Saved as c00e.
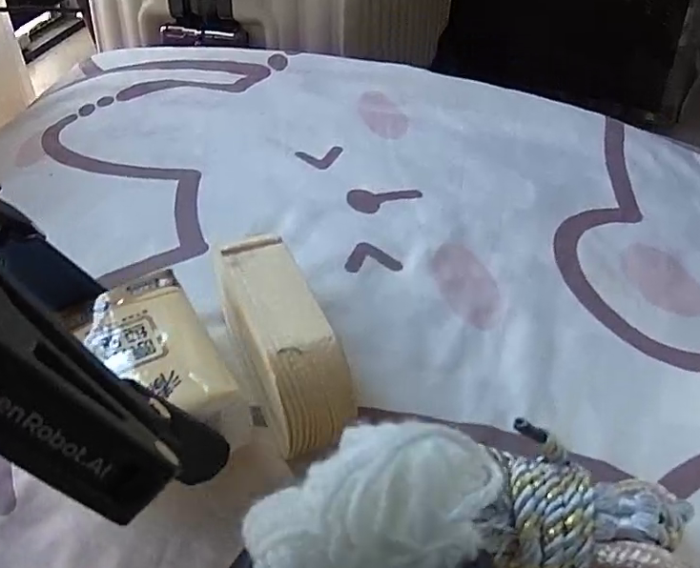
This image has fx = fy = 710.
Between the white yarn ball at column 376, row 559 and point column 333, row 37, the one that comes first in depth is the white yarn ball at column 376, row 559.
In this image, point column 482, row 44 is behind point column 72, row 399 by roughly 66.5 cm.
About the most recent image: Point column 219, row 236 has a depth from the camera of 32.9 cm.
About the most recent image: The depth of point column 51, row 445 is 12.6 cm.
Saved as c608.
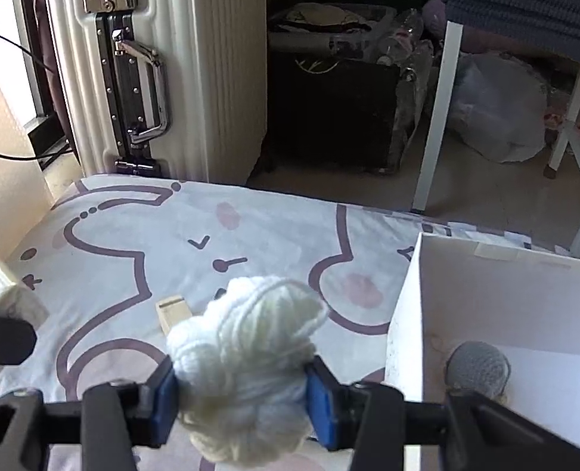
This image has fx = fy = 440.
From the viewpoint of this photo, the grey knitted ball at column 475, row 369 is 32.3 cm away.
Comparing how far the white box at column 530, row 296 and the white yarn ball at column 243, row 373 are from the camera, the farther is the white box.
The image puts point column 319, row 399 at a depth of 10.5 cm.
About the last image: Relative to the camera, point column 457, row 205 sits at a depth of 89.1 cm.
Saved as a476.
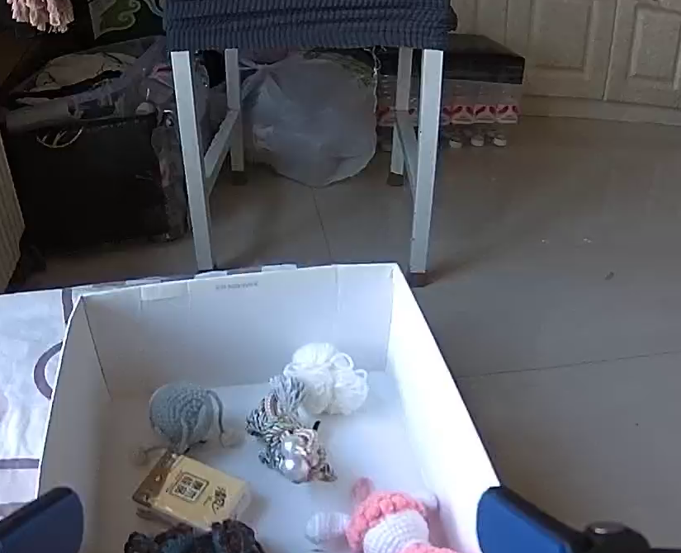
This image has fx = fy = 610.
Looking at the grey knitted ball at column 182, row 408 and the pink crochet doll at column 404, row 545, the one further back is the grey knitted ball.
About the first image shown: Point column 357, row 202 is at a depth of 34.8 cm.
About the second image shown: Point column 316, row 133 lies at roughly 90.9 cm from the camera.
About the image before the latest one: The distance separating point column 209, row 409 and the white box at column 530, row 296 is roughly 33.5 cm.
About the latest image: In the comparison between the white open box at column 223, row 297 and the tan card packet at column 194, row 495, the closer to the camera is the tan card packet.
